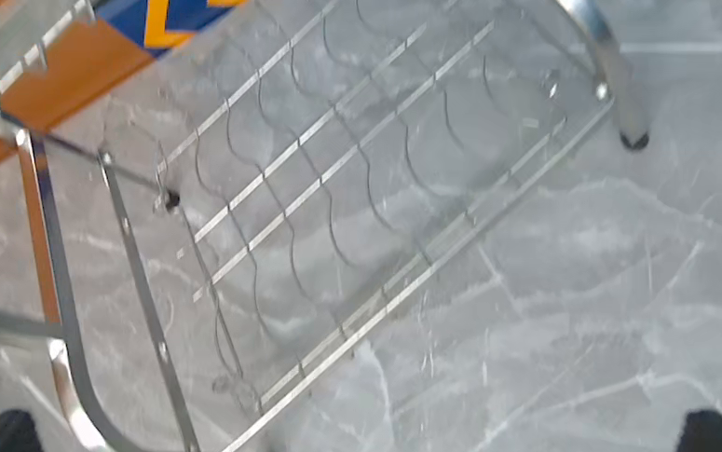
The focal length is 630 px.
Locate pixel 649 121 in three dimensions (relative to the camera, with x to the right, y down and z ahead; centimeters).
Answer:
(18.5, -6.4, 39.5)

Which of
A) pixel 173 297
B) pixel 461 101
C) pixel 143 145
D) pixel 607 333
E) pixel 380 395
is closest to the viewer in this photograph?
pixel 607 333

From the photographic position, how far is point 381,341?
443 millimetres

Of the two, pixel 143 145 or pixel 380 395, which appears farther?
pixel 143 145

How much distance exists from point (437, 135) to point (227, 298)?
203 mm

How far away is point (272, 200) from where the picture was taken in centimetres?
51.8

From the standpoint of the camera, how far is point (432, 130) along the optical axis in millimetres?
466

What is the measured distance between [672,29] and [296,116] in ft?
0.97

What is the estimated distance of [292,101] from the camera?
0.54 metres

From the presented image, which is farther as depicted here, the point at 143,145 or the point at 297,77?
the point at 143,145

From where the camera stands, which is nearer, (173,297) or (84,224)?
(173,297)

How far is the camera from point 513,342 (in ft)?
1.32

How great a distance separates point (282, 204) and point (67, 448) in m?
0.25

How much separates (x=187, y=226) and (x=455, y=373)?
264 mm

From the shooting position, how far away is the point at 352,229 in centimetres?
47.6

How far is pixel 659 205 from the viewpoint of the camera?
38.1 cm

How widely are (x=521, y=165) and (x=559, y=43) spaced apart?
0.09 meters

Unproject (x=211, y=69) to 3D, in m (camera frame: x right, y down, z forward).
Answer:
(-0.145, -0.144, 0.595)

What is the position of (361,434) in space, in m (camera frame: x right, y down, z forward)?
(0.001, 0.118, 0.432)

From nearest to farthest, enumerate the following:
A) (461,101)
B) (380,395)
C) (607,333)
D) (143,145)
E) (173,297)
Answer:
(607,333) → (380,395) → (461,101) → (173,297) → (143,145)

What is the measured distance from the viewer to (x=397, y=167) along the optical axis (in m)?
0.47

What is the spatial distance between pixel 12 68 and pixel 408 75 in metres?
0.37

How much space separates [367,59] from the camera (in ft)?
1.68
